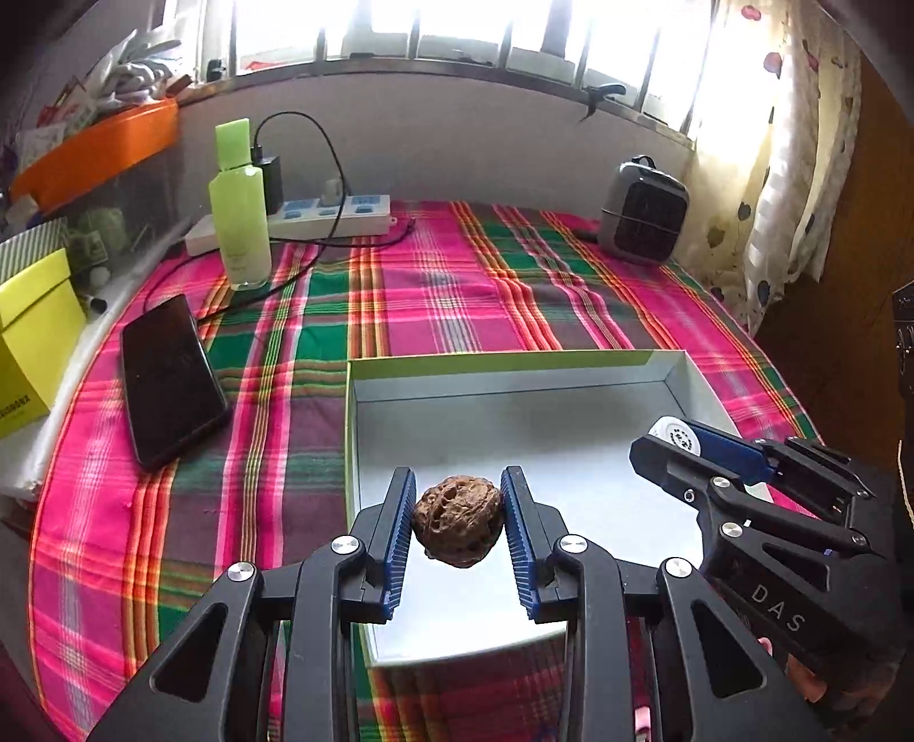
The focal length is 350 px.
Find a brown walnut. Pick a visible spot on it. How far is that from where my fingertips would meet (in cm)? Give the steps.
Where the fingertips would meet: at (456, 479), depth ≈ 13.1 cm
Brown walnut: at (458, 521), depth ≈ 9.4 cm
Ahead = object depth − fingertip depth = 9.4 − 13.1 = -3.7 cm
Right of the fingertips ≈ 0.1 cm
Down from the fingertips ≈ 0.3 cm
Distance = √(ahead² + right² + down²) = √((-3.7)² + 0.1² + 0.3²) = 3.7 cm
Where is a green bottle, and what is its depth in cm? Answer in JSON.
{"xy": [240, 212], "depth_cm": 22.1}
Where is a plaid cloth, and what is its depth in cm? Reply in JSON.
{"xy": [457, 297], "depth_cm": 29.1}
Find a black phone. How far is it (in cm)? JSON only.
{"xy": [169, 377], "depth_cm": 18.3}
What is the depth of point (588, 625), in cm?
5.1
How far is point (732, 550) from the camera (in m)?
0.066
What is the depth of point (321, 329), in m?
0.243
